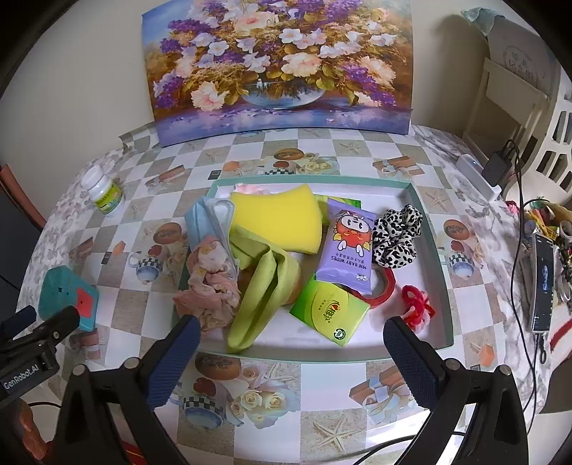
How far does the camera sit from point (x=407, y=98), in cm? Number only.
34.0
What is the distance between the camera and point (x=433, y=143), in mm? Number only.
389
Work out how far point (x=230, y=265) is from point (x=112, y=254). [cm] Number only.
25.9
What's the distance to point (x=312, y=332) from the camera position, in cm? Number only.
21.5
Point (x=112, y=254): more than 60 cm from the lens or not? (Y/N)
N.
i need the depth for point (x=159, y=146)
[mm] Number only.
449
